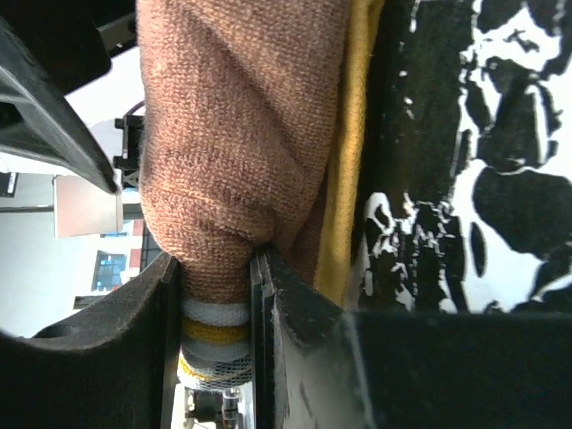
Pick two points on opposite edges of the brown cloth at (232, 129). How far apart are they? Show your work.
Actual span ≈ 5.4 cm
Endpoints: (145, 129), (333, 129)
Span in pixels = 333 - 145 = 188 px
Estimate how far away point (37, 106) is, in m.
0.121
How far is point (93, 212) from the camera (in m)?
1.205
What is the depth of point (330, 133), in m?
0.128
